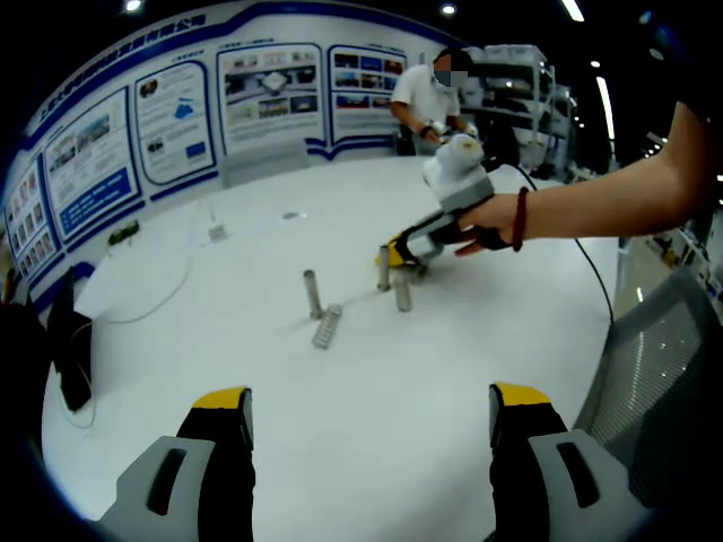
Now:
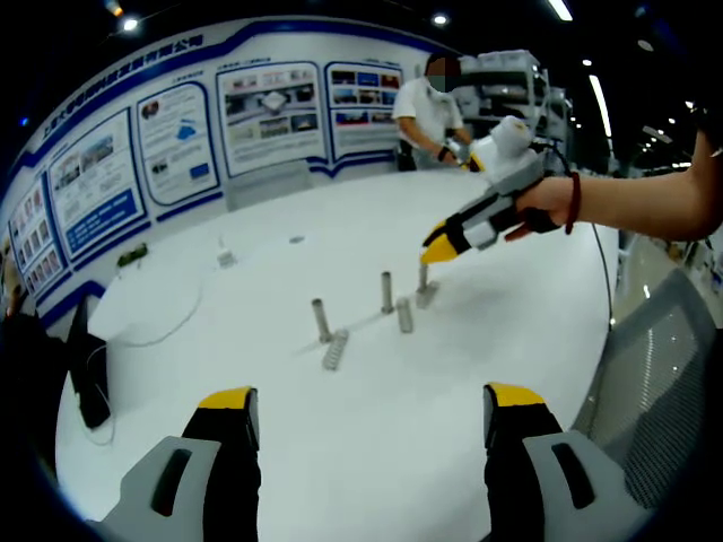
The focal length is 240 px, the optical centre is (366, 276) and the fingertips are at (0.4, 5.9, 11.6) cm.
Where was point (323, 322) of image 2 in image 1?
[315, 297]
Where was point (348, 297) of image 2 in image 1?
[342, 271]
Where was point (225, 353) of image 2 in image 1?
[212, 330]
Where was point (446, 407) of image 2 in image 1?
[446, 394]
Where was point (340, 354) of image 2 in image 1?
[332, 331]
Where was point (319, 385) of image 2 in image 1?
[309, 364]
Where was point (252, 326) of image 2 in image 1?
[240, 301]
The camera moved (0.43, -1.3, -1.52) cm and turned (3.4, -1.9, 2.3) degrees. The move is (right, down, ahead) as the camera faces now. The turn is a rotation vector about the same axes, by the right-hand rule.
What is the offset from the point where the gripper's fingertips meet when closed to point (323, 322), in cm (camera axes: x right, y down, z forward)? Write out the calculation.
Match in image 1: (315, 297)
Lens distortion: small
With the camera's turn undone = (315, 297) rotated by (-3.4, 1.9, -2.3) degrees = (324, 313)
Parallax in y = 313 - 322 = -9 px, too small to triangulate
Estimated depth: about 26.1 cm
Right of the camera = (x - centre x) * depth / focal length = (323 - 366) * 26.1 / 240 = -4.7 cm
Down from the camera = (y - centre y) * depth / focal length = (322 - 276) * 26.1 / 240 = 5.0 cm
Offset = (right, down, depth) - fingertips = (-4.7, 5.0, 26.1) - (0.4, 5.9, 11.6) = (-5.1, -0.9, 14.5) cm
Is that point where the fingertips would close? no
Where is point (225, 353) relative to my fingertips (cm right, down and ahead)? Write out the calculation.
Match in image 1: (212, 330)
Lens distortion: too large to triangulate
Estimated depth: about 26.3 cm
Right of the camera: about -18.4 cm
Down from the camera: about 10.1 cm
Offset = (right, down, depth) - fingertips = (-18.4, 10.1, 26.3) - (0.4, 5.9, 11.6) = (-18.8, 4.2, 14.7) cm
Is that point where the fingertips would close? no
